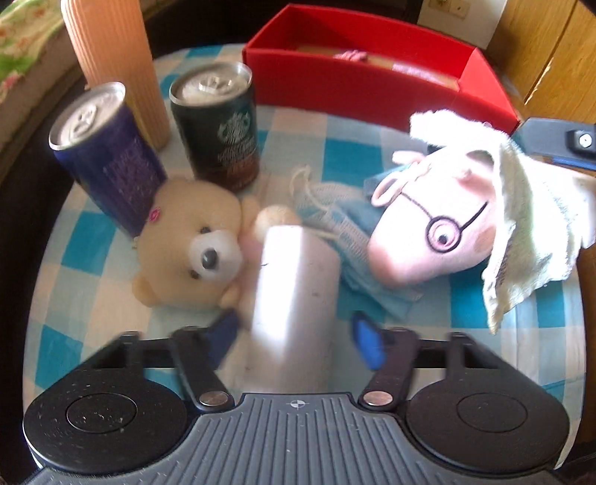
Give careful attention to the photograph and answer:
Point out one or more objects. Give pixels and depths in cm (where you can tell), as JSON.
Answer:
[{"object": "ribbed peach bottle", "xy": [116, 63], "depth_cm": 12.4}, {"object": "white cylinder", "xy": [294, 299], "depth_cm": 11.4}, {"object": "pale green-white towel", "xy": [522, 224]}, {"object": "beige teddy bear", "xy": [194, 250], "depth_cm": 13.1}]

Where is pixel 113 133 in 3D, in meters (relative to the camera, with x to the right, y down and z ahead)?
(-0.081, -0.052, 0.096)

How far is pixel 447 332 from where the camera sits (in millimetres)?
165

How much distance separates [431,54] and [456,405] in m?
0.42

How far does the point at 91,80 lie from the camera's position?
0.12 m

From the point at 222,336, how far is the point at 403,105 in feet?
0.77

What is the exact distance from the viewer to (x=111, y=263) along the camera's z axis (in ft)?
0.58

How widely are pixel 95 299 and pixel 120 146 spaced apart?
0.12 metres

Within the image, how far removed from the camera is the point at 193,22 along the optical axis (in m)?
0.37

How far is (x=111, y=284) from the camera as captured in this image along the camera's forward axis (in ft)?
0.56

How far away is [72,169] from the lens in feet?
0.30

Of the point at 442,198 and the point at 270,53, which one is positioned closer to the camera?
the point at 442,198

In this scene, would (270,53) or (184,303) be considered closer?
(184,303)

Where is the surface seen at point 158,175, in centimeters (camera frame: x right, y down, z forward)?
(-8.2, -4.5, 14.8)

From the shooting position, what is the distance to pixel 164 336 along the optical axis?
158 millimetres

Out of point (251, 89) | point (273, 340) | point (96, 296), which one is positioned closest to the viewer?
point (273, 340)

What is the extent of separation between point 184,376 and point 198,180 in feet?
0.47

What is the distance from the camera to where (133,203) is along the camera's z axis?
131 millimetres
